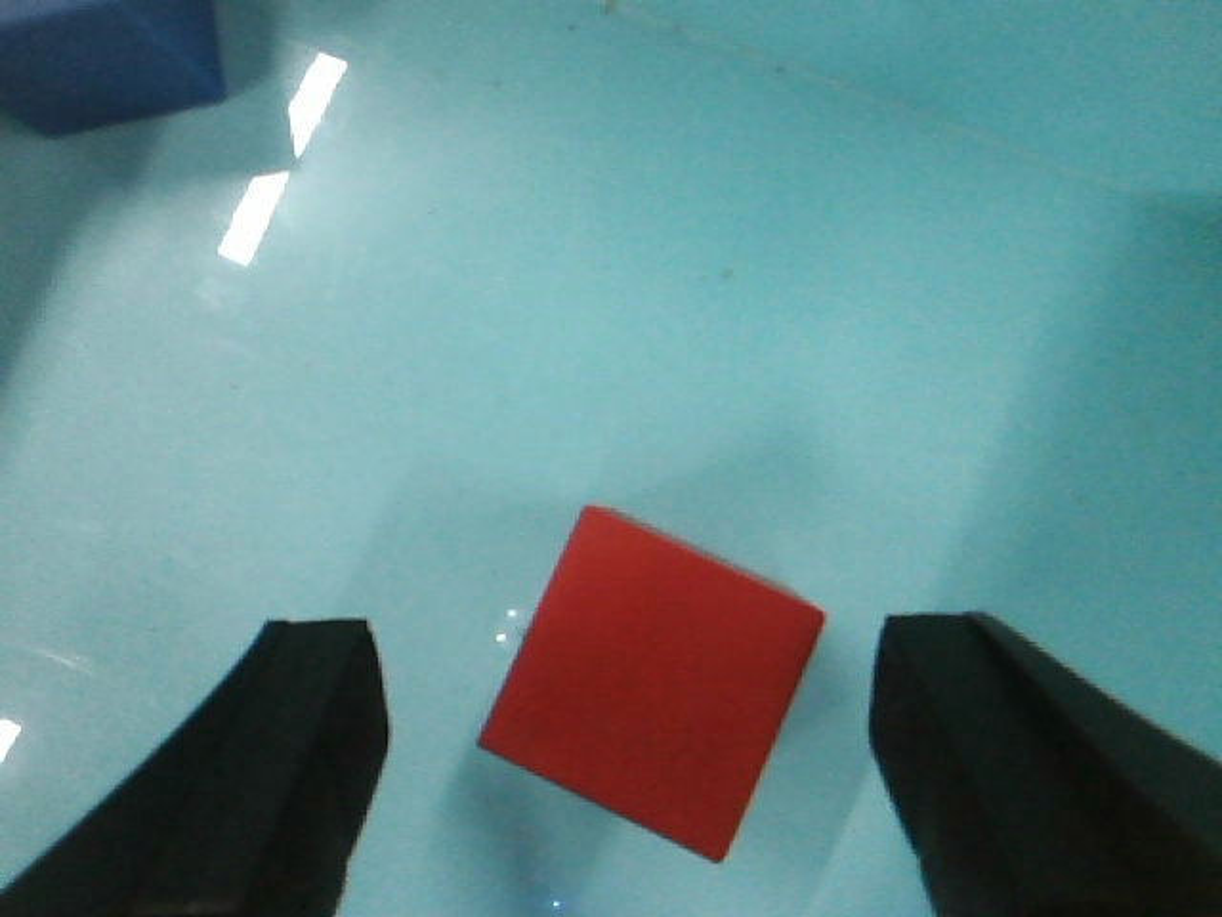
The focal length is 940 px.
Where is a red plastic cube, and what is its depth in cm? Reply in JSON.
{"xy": [655, 673], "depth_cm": 12.4}
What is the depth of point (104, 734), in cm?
16.6
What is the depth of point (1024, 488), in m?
0.16
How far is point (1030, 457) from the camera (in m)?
0.16
